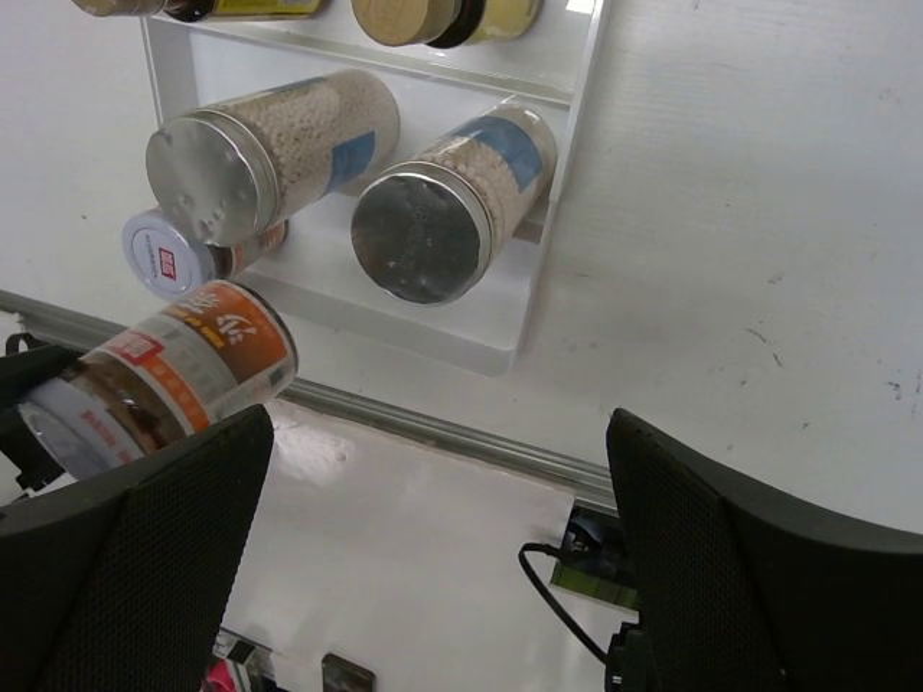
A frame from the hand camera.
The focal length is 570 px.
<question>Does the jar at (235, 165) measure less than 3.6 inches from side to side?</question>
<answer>Yes</answer>
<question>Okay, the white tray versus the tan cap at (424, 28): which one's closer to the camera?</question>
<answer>tan cap</answer>
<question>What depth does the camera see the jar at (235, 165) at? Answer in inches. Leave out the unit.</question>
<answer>9.2</answer>
